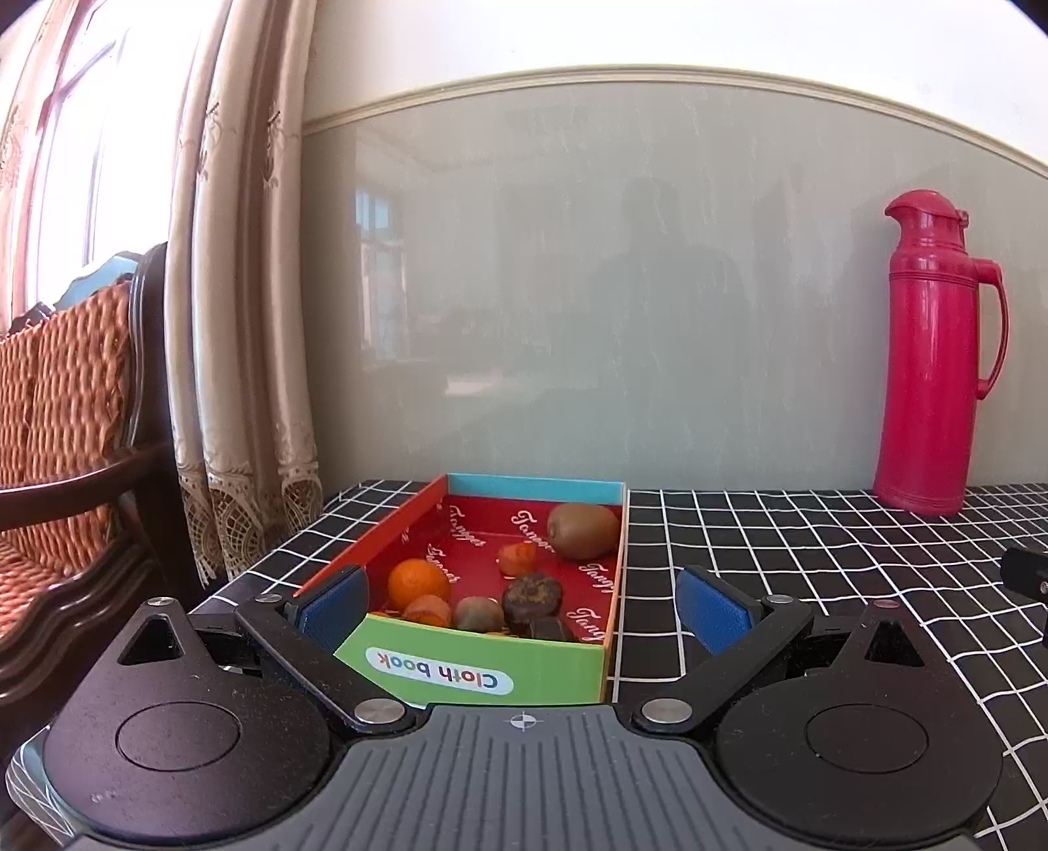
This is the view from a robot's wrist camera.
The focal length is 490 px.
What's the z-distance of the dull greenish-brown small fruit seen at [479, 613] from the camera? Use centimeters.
28.2 centimeters
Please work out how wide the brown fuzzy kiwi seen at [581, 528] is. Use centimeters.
6.1 centimeters
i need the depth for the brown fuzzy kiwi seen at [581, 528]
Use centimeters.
38.7 centimeters
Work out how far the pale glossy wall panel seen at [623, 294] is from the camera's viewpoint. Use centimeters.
57.3 centimeters
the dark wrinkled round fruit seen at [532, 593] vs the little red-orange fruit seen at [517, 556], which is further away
The little red-orange fruit
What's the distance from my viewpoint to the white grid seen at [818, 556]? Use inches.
15.0 inches
